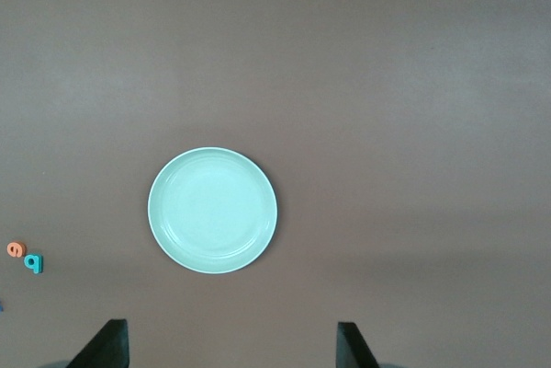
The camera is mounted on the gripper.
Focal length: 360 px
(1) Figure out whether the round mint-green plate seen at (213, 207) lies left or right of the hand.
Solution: Left!
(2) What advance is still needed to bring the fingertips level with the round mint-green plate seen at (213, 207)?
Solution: Roughly 400 millimetres.
